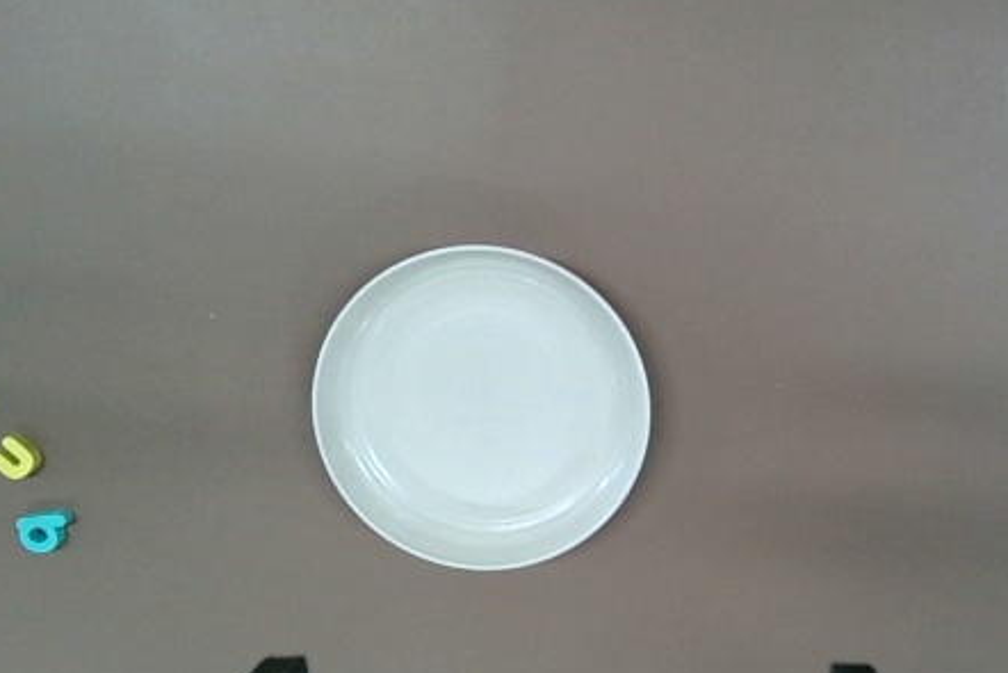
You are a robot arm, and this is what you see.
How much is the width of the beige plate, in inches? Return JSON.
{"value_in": 7.9}
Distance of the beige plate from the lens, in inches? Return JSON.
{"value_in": 21.3}
